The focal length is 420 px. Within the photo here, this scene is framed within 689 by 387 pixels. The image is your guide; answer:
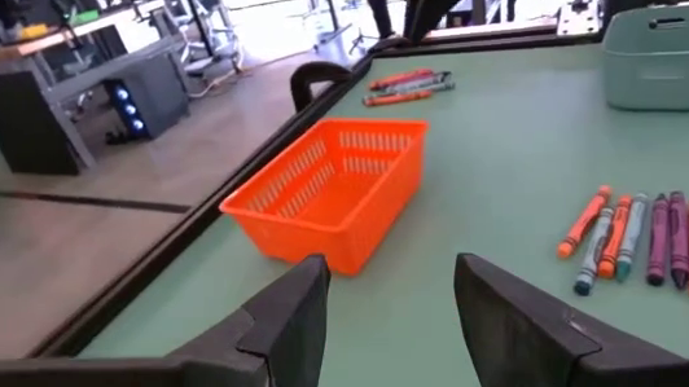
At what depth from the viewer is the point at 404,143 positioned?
0.363 meters

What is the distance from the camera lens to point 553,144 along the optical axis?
1.266 ft

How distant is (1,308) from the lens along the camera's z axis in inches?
57.07

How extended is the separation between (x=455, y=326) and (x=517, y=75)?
0.407 m

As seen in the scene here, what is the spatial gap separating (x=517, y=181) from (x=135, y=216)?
1767 mm

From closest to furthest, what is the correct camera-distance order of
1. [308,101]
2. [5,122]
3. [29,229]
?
1. [308,101]
2. [29,229]
3. [5,122]

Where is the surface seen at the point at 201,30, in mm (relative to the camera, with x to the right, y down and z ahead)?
(-1112, -1268, 3295)

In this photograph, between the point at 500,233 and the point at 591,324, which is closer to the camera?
the point at 591,324

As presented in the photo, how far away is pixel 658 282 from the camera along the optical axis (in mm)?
235

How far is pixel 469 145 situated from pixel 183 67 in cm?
298.3

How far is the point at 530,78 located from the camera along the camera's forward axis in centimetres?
52.2

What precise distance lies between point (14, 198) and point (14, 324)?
47.43 inches

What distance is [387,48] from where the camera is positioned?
2.362 ft

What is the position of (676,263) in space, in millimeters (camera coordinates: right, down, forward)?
(195, 41, 239)

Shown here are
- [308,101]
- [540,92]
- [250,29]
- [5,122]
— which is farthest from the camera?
[250,29]

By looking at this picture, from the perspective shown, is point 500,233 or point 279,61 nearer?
point 500,233

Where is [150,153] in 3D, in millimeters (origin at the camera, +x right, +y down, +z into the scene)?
(-1077, -223, 2353)

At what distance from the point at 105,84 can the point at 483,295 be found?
8.889 ft

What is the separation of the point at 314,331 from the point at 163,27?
11.106ft

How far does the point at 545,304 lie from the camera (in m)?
0.074

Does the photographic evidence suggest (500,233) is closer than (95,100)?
Yes

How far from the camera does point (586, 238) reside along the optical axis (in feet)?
0.919

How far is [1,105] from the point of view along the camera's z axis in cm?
227.2
